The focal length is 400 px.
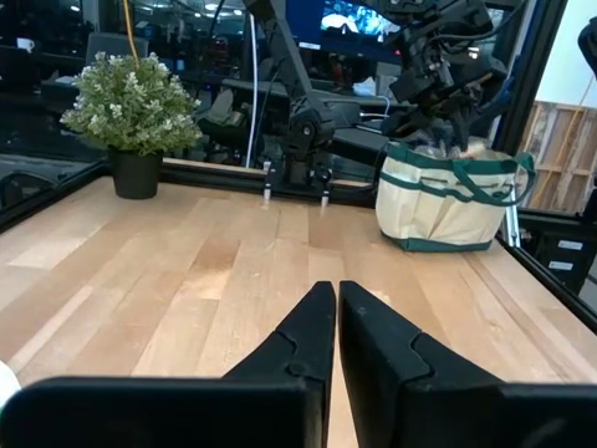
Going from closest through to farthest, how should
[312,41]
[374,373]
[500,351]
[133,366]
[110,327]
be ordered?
[374,373]
[133,366]
[110,327]
[500,351]
[312,41]

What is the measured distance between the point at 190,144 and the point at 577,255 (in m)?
0.772

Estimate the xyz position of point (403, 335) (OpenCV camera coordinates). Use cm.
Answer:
(1.9, 2.0, 7.3)

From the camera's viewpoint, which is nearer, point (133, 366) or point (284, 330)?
point (284, 330)

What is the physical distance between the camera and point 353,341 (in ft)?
0.275

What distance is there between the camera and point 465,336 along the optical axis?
0.431 meters

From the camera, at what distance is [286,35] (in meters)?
0.713

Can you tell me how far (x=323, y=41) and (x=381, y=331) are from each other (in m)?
1.319

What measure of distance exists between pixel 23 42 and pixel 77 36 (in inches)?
18.65

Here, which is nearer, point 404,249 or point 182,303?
point 182,303

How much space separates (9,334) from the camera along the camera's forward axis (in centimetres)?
34.1

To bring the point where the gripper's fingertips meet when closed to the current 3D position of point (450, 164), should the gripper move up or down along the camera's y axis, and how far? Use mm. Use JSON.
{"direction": "up", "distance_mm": 102}

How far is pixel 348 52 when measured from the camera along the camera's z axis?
131.2 cm

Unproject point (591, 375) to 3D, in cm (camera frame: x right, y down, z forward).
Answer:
(29.1, 15.0, 39.6)

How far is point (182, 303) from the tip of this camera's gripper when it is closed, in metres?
0.341

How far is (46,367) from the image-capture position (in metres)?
0.314

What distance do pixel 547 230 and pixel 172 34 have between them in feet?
10.612

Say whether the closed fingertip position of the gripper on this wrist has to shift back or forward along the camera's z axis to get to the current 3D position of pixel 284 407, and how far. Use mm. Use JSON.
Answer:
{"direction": "back", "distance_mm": 75}

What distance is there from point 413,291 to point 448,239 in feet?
0.484

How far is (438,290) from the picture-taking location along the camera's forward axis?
1.693 ft

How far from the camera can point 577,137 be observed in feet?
10.437

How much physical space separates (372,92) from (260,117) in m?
0.490

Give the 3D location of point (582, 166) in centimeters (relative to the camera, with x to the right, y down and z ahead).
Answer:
(230.1, -46.8, 324.8)

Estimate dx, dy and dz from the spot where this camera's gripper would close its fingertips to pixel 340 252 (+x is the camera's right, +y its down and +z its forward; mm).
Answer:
(51, 21, 476)

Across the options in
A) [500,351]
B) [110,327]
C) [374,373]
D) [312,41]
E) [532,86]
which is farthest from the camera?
[312,41]

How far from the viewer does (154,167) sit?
659 millimetres

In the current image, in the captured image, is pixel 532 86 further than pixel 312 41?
No
